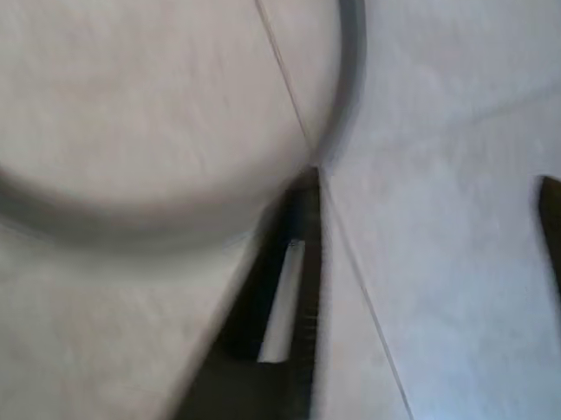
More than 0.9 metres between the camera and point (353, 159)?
No
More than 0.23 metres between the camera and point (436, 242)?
Yes
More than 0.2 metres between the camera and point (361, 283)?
Yes
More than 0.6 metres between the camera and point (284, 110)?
No
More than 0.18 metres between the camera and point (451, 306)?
Yes
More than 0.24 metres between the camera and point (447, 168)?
Yes
